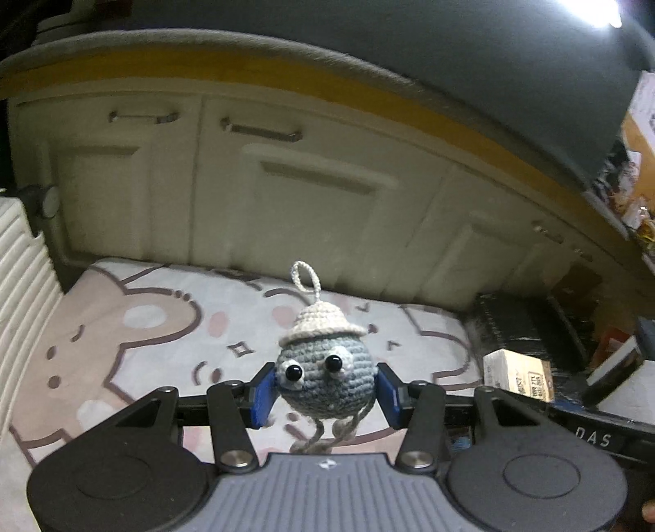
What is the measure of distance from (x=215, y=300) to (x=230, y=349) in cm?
9.2

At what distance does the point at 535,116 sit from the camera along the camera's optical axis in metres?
0.288

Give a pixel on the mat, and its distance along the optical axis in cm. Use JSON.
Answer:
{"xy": [135, 327], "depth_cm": 37.7}

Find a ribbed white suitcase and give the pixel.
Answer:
[20, 282]

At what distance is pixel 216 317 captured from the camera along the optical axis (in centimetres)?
43.5

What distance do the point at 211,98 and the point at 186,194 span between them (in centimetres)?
15.1

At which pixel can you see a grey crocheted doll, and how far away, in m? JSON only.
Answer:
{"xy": [325, 378], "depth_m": 0.125}

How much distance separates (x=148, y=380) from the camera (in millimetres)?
332

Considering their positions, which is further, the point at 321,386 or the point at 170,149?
the point at 170,149

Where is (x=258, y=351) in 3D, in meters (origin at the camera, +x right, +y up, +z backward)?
(-0.094, -0.075, -0.417)

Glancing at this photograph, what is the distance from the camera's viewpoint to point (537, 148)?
326mm

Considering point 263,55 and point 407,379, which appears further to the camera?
point 407,379

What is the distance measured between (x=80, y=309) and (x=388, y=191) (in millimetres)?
510

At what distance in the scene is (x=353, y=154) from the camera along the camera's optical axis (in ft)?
1.244

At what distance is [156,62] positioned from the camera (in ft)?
0.758

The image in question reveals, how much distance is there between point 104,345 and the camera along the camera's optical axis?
1.114ft

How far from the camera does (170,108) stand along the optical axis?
11.82 inches

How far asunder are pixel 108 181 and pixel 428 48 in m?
0.474

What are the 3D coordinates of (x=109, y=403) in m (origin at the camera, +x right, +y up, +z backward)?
(-0.265, -0.129, -0.288)

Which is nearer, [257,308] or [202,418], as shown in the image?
[202,418]
